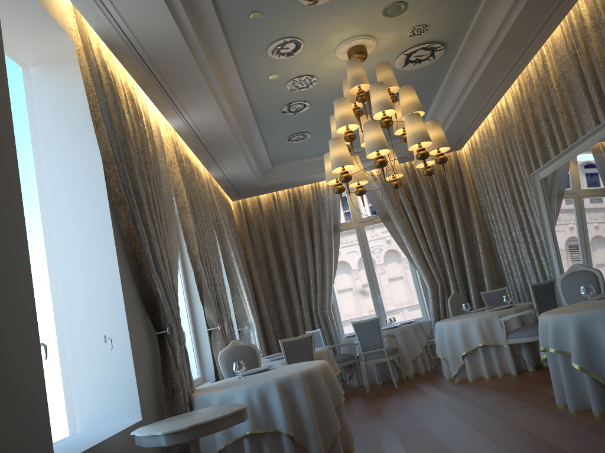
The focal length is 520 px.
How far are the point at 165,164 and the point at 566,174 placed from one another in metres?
5.07

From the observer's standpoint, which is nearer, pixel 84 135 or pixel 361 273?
pixel 84 135

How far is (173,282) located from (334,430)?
211cm

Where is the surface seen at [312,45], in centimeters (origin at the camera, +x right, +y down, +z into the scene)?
(12, -211, 607)

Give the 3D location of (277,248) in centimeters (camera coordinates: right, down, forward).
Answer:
(-52, 46, 1106)

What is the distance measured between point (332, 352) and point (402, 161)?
13.8 ft

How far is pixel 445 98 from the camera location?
848 cm

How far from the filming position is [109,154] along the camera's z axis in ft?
15.0

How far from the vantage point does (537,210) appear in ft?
26.9

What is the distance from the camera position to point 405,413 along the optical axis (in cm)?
601

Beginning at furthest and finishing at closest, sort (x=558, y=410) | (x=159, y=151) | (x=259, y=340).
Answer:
(x=259, y=340) → (x=159, y=151) → (x=558, y=410)

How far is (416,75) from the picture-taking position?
751 centimetres

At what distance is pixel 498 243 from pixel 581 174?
4150 mm

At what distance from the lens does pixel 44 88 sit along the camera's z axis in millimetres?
4780

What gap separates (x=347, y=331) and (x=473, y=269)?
7.46 meters

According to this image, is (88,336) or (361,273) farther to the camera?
(361,273)

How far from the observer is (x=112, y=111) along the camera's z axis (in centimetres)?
489

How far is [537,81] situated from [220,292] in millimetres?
5451

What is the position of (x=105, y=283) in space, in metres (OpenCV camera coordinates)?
(-1.67, 0.48, 4.43)

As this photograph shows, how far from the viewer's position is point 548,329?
478 cm

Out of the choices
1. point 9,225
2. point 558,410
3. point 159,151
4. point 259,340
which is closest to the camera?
point 9,225

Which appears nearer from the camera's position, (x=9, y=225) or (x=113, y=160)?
(x=9, y=225)

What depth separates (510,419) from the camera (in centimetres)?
474
